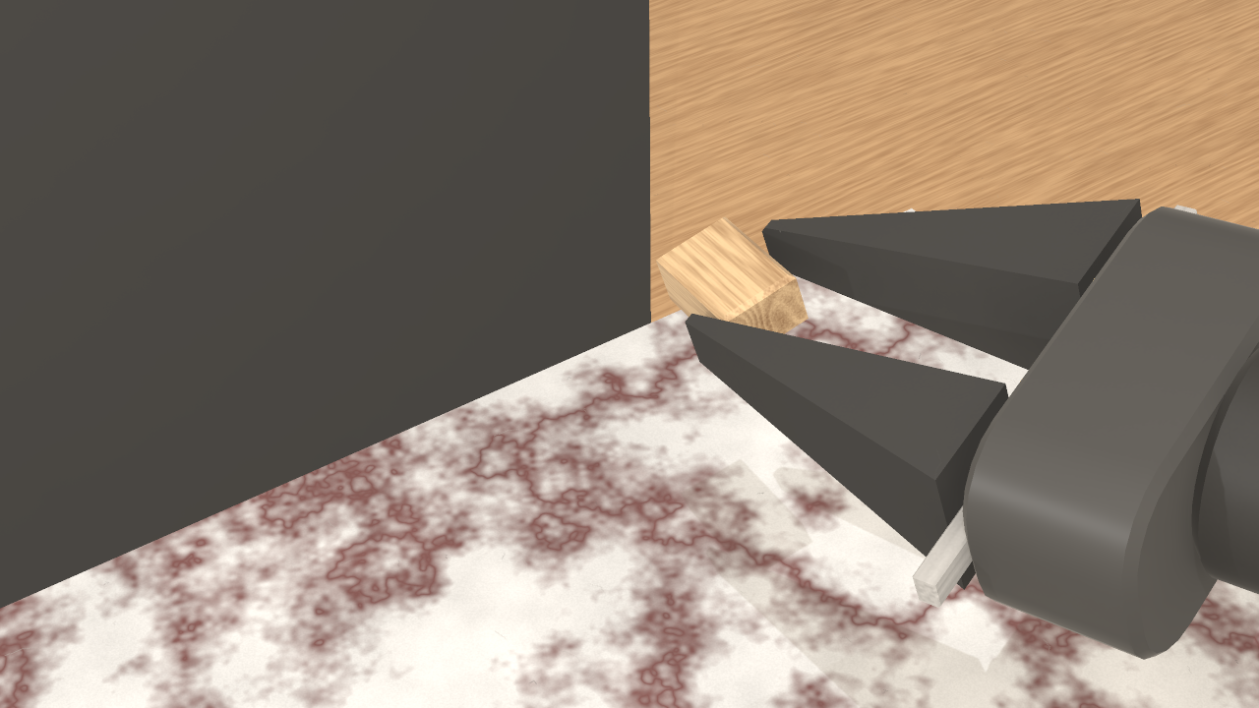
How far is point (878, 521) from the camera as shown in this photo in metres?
0.778

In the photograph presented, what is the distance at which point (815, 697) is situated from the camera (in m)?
0.710

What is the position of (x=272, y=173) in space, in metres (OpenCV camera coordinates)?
(-0.182, -0.092, 1.011)

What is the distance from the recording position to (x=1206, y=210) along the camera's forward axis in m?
2.234

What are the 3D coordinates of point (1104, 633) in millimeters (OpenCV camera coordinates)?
(102, 60, 427)

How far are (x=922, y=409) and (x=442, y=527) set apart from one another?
14.20 inches

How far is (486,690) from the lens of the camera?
0.714 m

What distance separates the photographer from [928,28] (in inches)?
100.18

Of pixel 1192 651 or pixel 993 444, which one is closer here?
pixel 993 444

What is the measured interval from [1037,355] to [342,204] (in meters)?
0.617

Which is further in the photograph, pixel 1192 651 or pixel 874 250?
pixel 1192 651

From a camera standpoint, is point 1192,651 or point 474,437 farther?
point 474,437

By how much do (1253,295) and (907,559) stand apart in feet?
1.125

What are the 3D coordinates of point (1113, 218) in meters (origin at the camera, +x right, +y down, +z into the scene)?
(0.116, -0.032, 0.473)

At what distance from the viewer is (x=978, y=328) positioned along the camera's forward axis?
49.8 cm

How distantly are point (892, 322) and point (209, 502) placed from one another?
0.435 m

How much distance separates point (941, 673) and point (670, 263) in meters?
0.261

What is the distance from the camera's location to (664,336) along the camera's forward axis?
0.866 m

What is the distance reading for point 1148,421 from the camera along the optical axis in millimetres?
417

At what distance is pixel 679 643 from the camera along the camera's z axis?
28.76 inches

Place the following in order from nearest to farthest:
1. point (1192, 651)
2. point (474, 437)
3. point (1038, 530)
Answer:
1. point (1038, 530)
2. point (1192, 651)
3. point (474, 437)

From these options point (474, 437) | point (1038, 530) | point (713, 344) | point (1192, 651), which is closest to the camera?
point (1038, 530)

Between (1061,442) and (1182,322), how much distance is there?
0.042 metres
